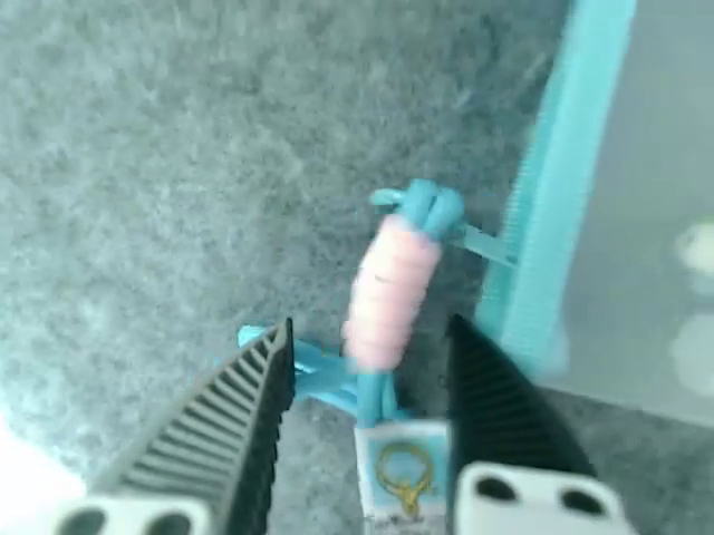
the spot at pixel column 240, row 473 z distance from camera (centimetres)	8.1
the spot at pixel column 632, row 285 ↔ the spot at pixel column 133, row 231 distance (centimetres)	13.4
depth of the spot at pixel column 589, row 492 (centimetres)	7.2
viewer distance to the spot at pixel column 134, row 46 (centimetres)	13.1
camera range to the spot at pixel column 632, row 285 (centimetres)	13.4
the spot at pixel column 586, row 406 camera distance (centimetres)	14.0
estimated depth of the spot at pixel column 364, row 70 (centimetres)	13.0
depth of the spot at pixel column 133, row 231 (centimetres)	13.8
